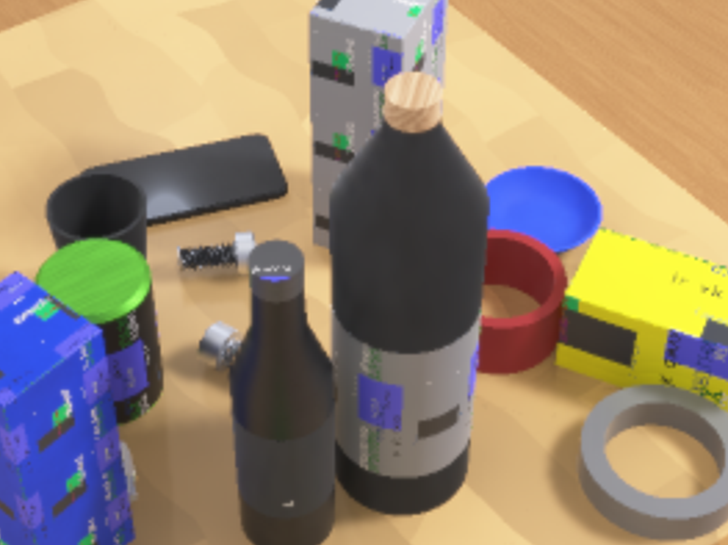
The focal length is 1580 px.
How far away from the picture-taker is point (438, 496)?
3.277 ft

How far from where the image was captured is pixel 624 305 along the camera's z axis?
40.60 inches

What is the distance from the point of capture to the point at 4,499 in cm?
89.2

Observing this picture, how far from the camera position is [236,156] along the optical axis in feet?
4.01

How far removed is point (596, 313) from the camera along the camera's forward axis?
3.403 ft

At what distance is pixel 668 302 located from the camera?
1033 millimetres

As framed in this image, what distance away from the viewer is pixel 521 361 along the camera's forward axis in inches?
42.38

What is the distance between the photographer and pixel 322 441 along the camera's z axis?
91.6 cm

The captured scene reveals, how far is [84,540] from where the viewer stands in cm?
94.1
